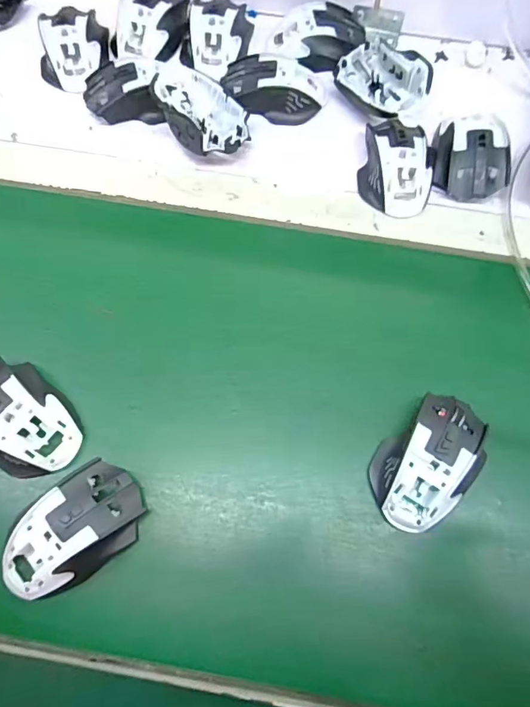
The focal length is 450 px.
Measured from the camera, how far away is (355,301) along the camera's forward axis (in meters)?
0.422

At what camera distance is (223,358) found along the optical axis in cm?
43.2

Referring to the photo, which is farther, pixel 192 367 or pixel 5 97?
pixel 5 97

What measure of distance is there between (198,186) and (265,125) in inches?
4.20

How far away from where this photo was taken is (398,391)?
1.300ft

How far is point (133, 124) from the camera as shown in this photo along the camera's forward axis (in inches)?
20.41

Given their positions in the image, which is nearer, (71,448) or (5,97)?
(71,448)

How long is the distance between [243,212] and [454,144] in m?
0.222

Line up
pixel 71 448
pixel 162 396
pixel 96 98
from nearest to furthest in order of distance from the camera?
1. pixel 71 448
2. pixel 162 396
3. pixel 96 98

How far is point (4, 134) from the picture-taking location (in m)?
0.511

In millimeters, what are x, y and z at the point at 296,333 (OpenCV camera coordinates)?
(30, -18, 428)

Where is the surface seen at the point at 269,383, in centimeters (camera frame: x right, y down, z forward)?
(0.5, 3.0, 42.5)

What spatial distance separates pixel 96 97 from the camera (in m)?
0.505

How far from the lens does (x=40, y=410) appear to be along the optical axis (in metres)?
0.371

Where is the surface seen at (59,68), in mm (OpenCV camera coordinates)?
(-226, -311, 527)

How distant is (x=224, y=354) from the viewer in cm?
43.2

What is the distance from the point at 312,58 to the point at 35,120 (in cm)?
31.6

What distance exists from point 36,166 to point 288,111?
276 mm

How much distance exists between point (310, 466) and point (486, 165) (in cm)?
34.4

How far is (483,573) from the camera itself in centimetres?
44.9

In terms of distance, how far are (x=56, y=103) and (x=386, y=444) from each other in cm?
51.0

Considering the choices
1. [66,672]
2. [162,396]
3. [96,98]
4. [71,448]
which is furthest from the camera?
[96,98]

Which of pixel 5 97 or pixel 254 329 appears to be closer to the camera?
pixel 254 329
